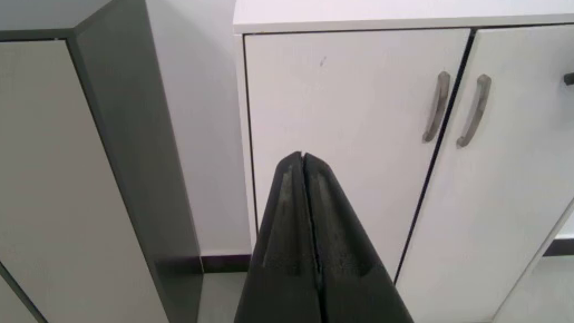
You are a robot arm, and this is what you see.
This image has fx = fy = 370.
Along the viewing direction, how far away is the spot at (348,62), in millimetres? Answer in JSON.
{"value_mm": 399}

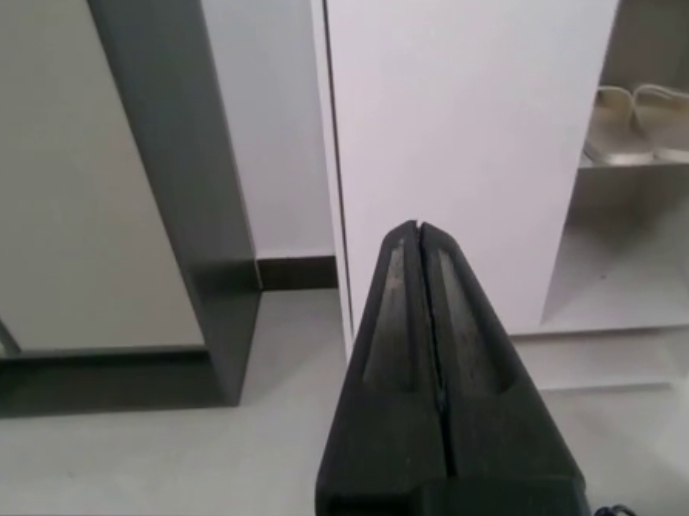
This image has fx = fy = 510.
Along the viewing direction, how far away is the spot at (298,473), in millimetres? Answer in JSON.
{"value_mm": 658}

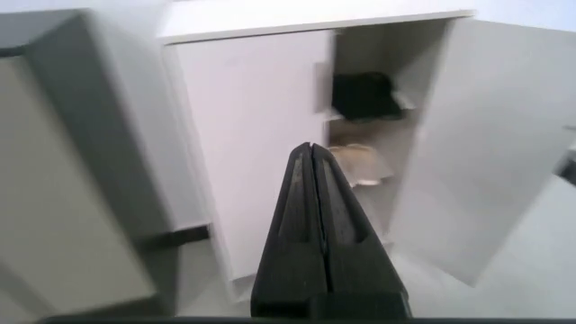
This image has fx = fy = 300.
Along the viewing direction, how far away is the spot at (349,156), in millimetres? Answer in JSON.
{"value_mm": 774}

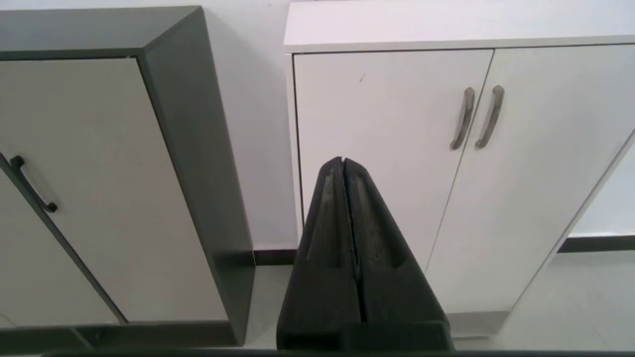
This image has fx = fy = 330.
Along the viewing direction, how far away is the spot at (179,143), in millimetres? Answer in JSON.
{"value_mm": 465}

